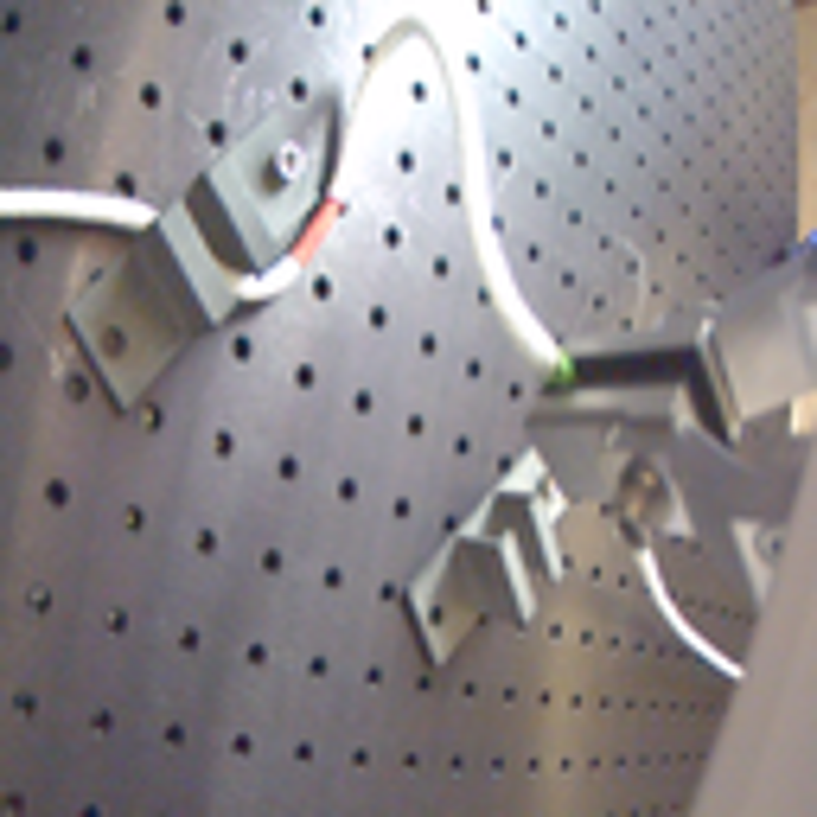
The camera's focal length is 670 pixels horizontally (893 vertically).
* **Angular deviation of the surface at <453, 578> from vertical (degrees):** 89
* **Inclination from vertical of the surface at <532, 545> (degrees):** 5
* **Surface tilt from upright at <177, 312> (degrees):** 14
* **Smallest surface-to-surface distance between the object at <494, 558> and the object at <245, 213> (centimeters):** 10.5
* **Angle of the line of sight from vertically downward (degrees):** 36
